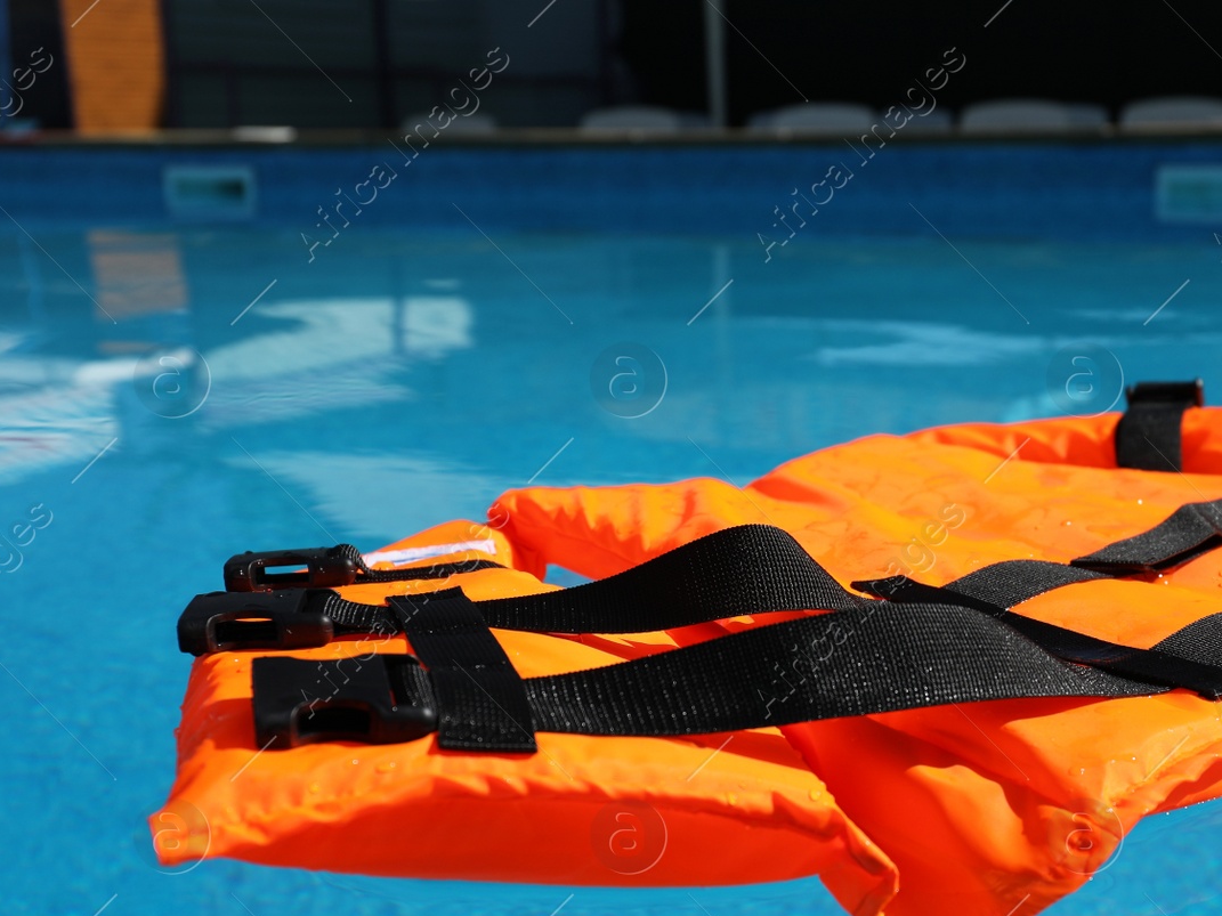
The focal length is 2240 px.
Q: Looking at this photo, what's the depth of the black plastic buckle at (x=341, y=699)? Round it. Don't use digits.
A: eighty-one centimetres
